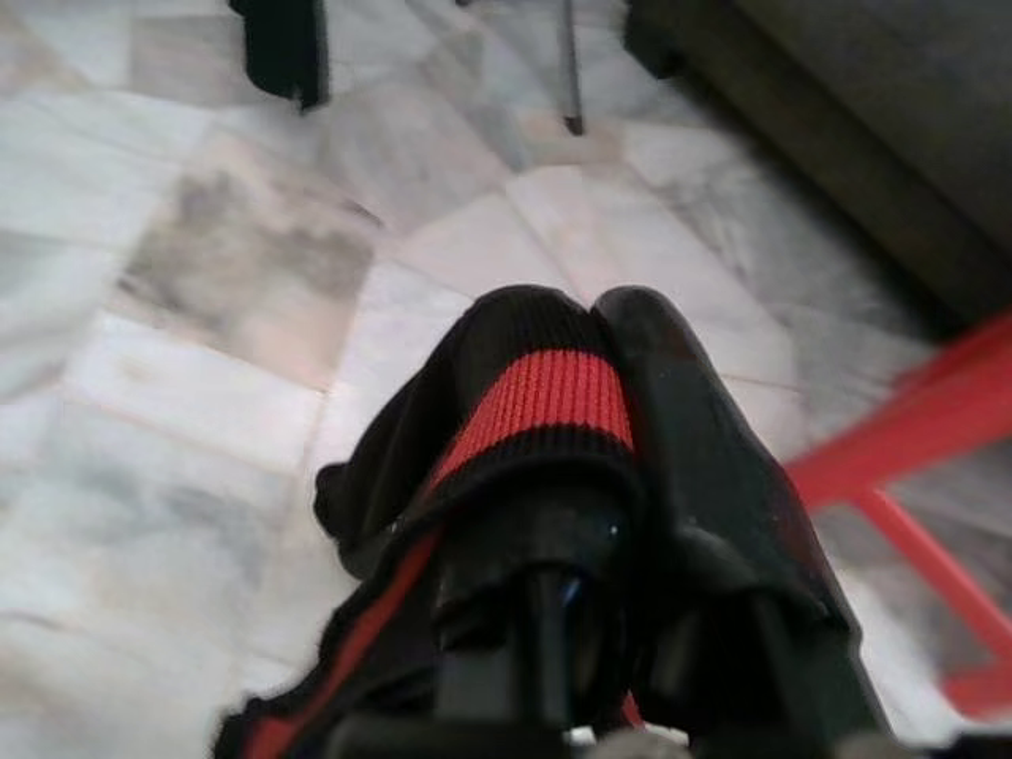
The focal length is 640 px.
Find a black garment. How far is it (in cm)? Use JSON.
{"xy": [279, 70], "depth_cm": 80.2}
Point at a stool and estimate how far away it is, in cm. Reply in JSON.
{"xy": [566, 117], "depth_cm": 110.2}
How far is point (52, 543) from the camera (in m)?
0.657
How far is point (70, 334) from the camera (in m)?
0.779
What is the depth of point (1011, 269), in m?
0.825
